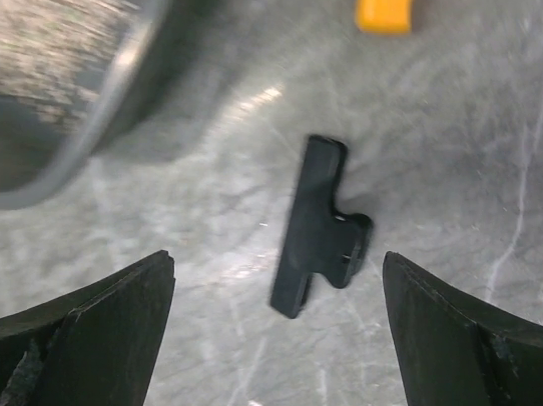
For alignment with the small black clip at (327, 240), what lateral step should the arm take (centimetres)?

right by 2.3

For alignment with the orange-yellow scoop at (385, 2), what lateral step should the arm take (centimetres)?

right by 4.1

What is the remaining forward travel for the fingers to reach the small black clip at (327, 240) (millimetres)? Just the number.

34

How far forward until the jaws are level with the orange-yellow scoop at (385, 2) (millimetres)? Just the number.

80

